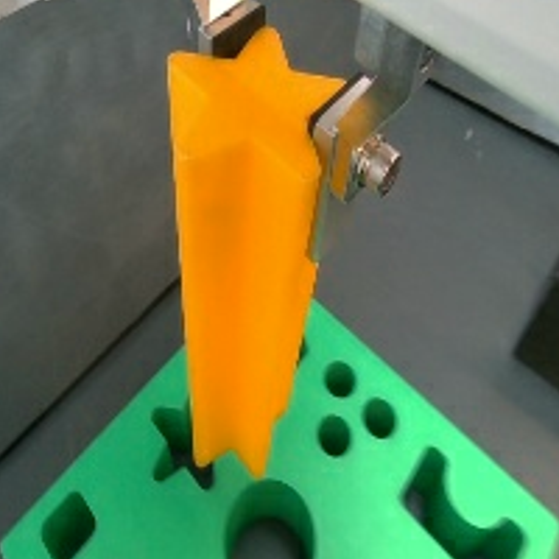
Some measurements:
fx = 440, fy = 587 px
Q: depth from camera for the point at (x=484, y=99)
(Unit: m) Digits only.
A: 0.550
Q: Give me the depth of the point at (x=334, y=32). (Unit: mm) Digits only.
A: 591
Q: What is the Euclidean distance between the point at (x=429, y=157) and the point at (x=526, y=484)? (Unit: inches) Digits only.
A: 11.0
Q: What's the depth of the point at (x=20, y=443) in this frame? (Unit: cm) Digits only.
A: 31.8
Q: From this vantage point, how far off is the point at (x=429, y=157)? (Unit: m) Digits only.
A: 0.504
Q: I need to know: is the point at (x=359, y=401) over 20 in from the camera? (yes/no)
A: No
